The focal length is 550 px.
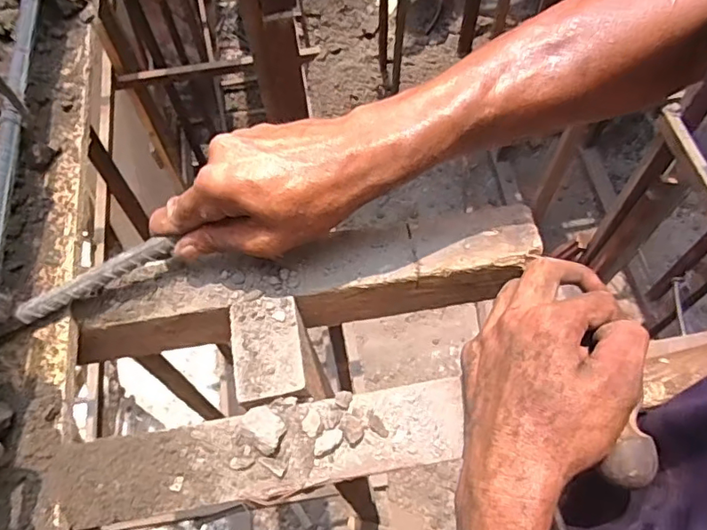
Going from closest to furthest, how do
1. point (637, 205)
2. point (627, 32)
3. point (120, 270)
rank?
1. point (627, 32)
2. point (120, 270)
3. point (637, 205)

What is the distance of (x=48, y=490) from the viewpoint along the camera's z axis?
0.320m

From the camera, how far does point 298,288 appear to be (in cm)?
38.3

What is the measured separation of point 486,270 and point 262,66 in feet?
1.986

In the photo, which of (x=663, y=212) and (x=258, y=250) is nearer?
(x=258, y=250)

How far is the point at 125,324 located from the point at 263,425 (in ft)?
0.421

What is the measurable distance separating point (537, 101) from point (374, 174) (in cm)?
10.8

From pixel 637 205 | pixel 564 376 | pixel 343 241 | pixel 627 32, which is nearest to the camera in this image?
pixel 564 376

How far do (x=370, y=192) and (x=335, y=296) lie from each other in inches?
3.61

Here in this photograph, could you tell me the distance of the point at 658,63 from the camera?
324 mm

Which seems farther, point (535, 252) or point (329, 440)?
point (535, 252)

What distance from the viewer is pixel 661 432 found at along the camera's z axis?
0.301m

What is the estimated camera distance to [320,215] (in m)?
0.333

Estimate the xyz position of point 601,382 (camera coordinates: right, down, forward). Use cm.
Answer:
(12.6, 6.0, 27.8)

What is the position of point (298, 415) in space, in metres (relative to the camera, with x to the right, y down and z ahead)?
(-0.035, 0.095, 0.342)

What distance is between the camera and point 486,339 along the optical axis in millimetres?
327

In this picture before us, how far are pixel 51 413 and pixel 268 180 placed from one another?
0.646 feet

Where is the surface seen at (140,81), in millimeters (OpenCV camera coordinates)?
(-792, -681, 2035)

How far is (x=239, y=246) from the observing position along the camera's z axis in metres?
0.350

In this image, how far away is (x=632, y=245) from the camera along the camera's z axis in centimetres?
249.5

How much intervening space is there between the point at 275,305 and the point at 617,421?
8.56 inches

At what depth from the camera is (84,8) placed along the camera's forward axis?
1.641 feet

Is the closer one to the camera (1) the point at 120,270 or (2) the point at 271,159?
(2) the point at 271,159
